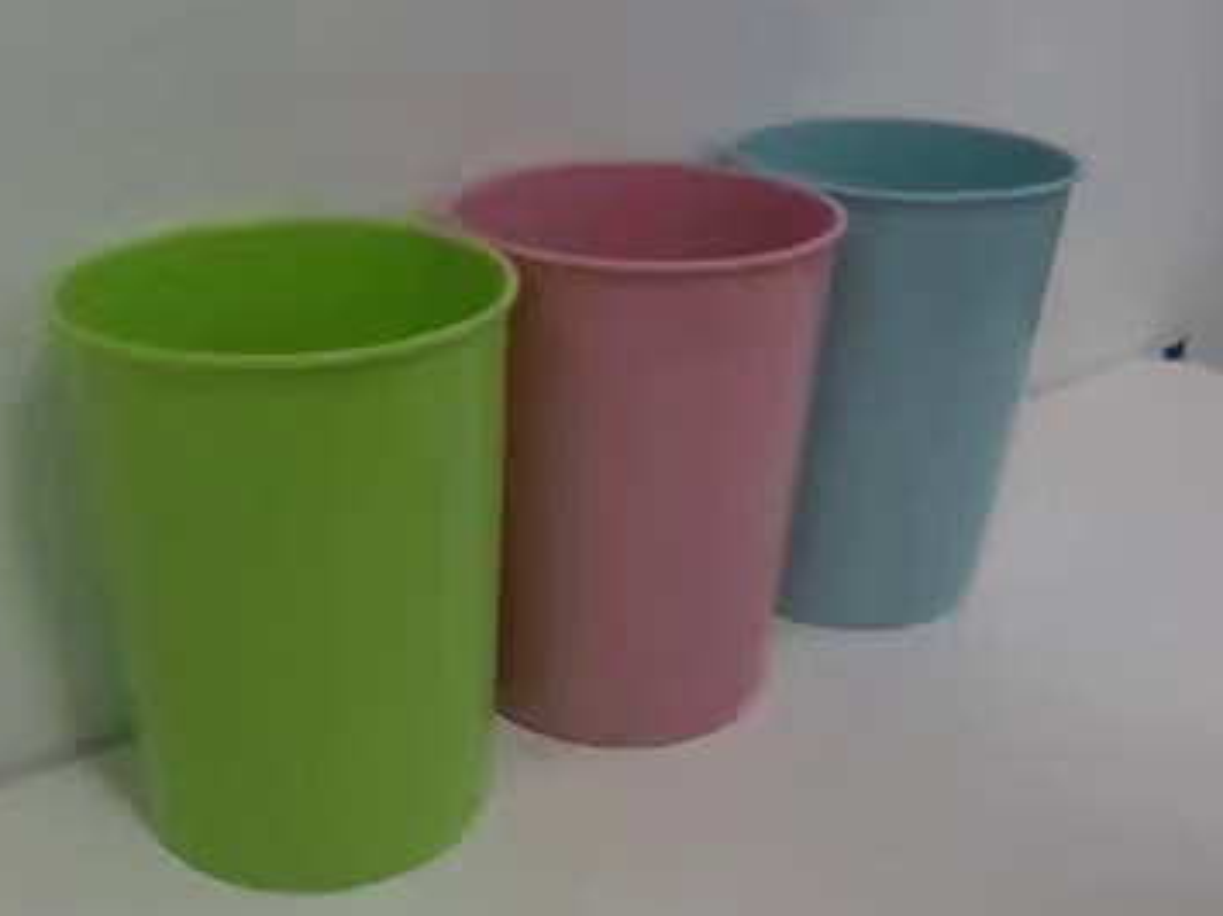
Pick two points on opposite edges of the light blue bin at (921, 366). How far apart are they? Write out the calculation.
True span ≈ 25.4 cm
Edges: (891, 119), (957, 600)
Apparent span = √((957 - 891)² + (600 - 119)²) = 486 px
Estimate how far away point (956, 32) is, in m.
0.746
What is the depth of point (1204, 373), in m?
1.005
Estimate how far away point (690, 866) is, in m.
0.551
